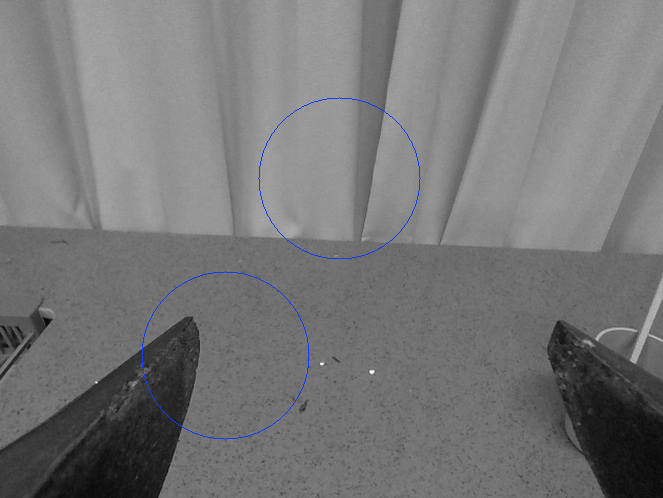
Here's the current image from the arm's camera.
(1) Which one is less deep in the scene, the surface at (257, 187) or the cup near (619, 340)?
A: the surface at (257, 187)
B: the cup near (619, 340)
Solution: B
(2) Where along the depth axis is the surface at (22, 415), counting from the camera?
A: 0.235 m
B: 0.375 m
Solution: B
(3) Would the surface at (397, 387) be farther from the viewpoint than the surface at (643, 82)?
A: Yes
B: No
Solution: B
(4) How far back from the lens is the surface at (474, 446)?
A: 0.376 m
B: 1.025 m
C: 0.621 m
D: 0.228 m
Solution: A
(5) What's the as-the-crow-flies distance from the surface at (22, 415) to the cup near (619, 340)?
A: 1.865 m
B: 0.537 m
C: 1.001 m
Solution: B
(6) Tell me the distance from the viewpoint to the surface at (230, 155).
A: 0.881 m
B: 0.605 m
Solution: B
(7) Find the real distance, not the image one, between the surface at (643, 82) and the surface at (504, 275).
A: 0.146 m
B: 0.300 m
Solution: B
